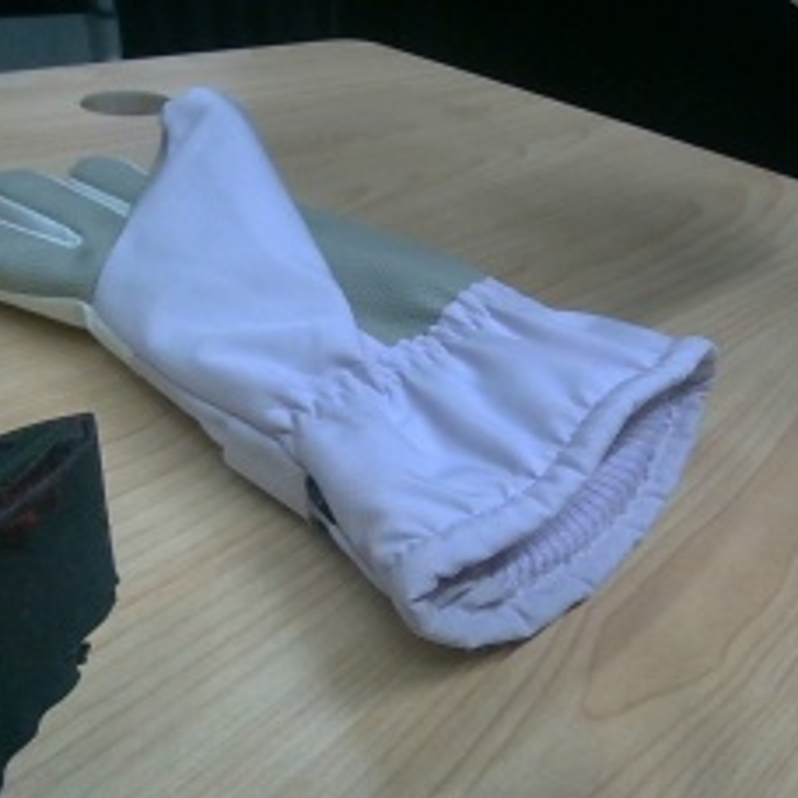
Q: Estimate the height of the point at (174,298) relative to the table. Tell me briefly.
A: It's 0.032 m up.
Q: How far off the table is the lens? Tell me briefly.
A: The camera is at 0.128 m.
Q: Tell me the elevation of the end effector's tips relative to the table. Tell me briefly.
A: The tips are 0.055 m up.
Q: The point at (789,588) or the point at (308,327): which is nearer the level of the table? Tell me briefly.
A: The point at (789,588) is lower.
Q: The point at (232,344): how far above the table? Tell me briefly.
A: It's 0.030 m up.
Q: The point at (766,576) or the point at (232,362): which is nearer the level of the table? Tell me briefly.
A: The point at (766,576) is lower.
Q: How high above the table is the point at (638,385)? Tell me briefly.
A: It's 0.039 m up.
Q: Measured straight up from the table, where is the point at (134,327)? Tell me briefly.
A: It's 0.025 m up.
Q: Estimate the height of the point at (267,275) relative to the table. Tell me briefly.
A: Its height is 0.038 m.
